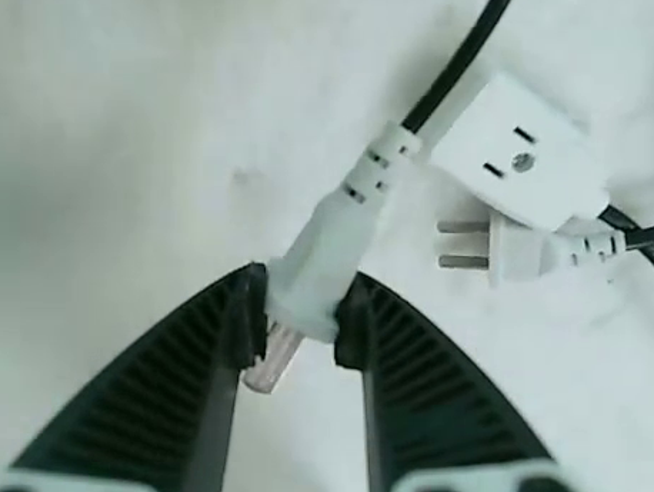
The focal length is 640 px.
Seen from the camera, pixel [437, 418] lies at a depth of 9.3 centimetres.
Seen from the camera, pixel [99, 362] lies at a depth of 22.9 centimetres.
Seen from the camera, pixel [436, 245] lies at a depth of 20.2 centimetres.
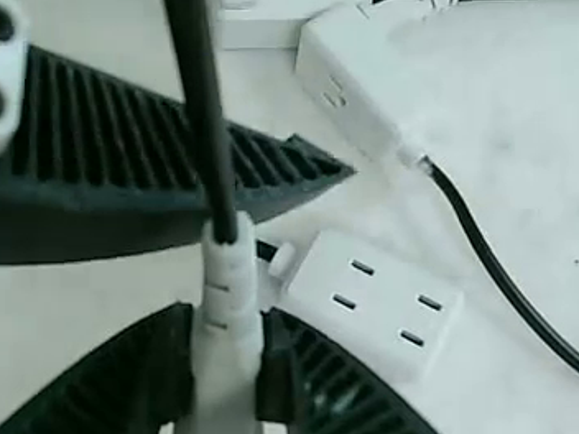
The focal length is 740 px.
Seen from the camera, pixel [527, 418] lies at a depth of 22.2 centimetres.
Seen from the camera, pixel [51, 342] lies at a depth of 21.7 centimetres.
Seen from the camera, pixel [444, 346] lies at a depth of 22.8 centimetres.
